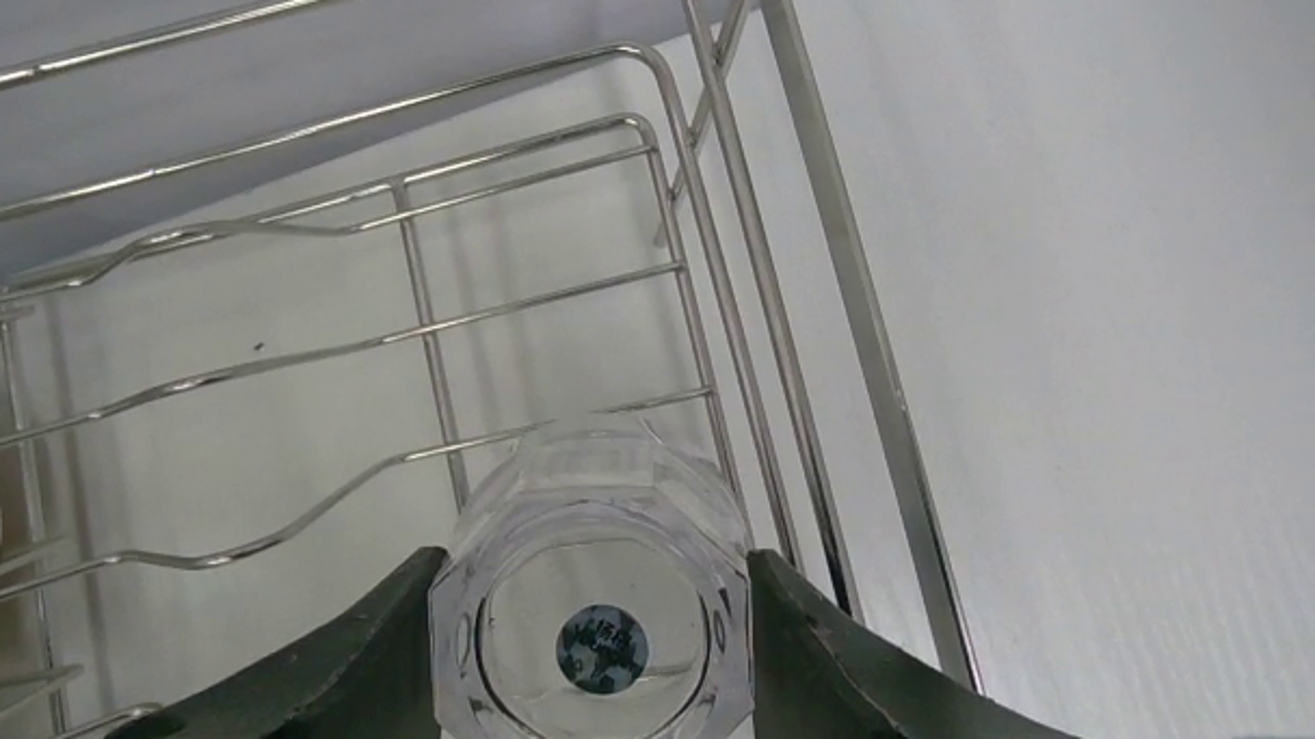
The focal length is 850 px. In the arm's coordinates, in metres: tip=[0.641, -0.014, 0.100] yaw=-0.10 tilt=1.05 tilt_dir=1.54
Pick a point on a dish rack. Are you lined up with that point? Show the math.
Dish rack: pixel (399, 202)
Where the gripper would land, going straight down: (601, 567)
Gap right in the image ≈ -0.064 m
Gap up in the image ≈ 0.100 m
Image right, in the arm's axes = (cos(yaw), sin(yaw)) = (cos(-0.10), sin(-0.10)) = (0.995, -0.100)
Image up, in the arm's axes = (-sin(yaw), cos(yaw)) = (0.100, 0.995)
Move = gap right × image right + gap up × image up = -0.064 × (0.995, -0.100) + 0.100 × (0.100, 0.995) = (-0.054, 0.106) m
Goal = tip + move = (0.641, -0.014) + (-0.054, 0.106) = (0.587, 0.092) m
Distance to move = √((-0.054)² + 0.106²) = 0.119 m
Lined up (within 0.02 m)? 0.119 ≥ 0.02, so no
